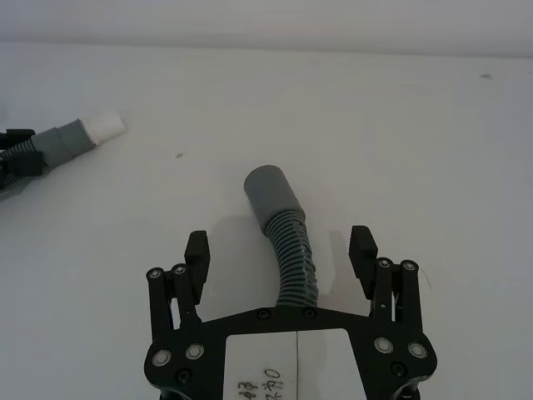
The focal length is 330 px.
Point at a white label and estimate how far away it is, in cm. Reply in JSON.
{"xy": [254, 377], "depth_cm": 9.8}
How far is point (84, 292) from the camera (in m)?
0.194
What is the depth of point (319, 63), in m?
0.315
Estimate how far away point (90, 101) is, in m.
0.311
